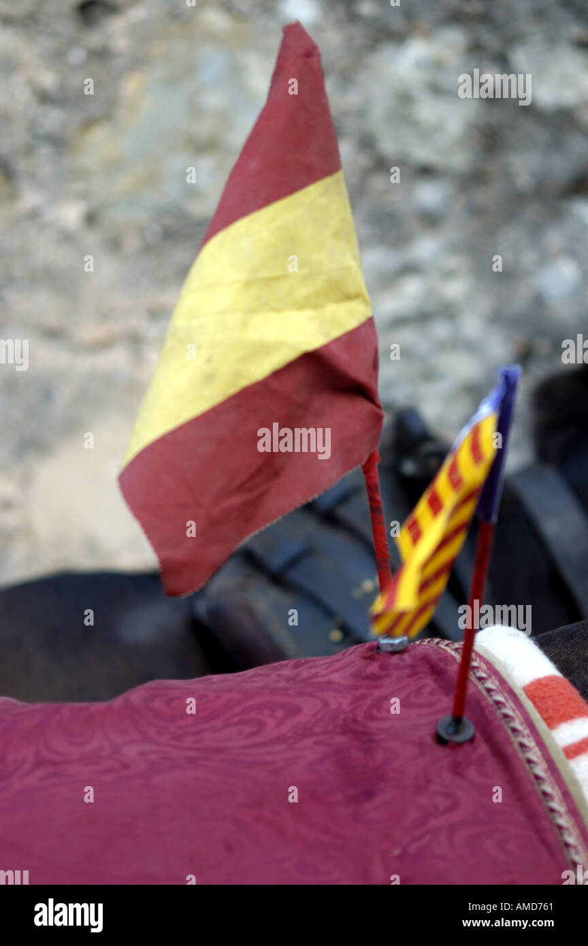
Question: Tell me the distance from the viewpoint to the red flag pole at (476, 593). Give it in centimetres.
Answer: 60.7 centimetres or so.

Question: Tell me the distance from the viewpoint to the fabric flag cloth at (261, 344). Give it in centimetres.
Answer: 67.6 centimetres or so.

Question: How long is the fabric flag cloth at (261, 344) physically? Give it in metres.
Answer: It measures roughly 0.287 metres.

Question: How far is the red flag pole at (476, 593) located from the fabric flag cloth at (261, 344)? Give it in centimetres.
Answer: 17.3 centimetres or so.

